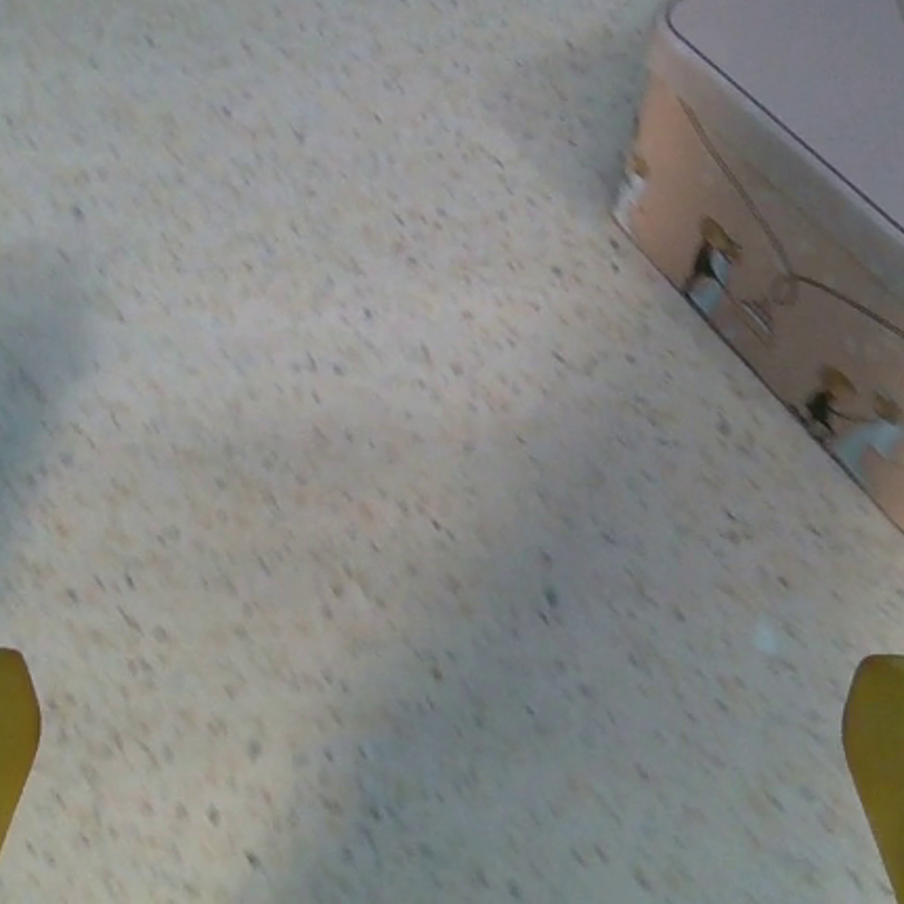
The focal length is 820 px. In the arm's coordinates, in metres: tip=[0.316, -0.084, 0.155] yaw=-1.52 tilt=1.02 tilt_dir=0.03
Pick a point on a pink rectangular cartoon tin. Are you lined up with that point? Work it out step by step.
Pink rectangular cartoon tin: pixel (861, 185)
Going straight down, the gripper lands at: (417, 812)
Offset right in the image ≈ 0.114 m
Offset up in the image ≈ 0.144 m
Image right, in the arm's axes = (cos(yaw), sin(yaw)) = (cos(-1.52), sin(-1.52)) = (0.051, -0.999)
Image up, in the arm's axes = (-sin(yaw), cos(yaw)) = (0.999, 0.051)
Move = offset right × image right + offset up × image up = 0.114 × (0.051, -0.999) + 0.144 × (0.999, 0.051) = (0.150, -0.107) m
Target = tip + move = (0.316, -0.084) + (0.150, -0.107) = (0.466, -0.191) m
Distance to move = √(0.150² + (-0.107)²) = 0.184 m
Lined up (within 0.02 m)? 0.184 ≥ 0.02, so no
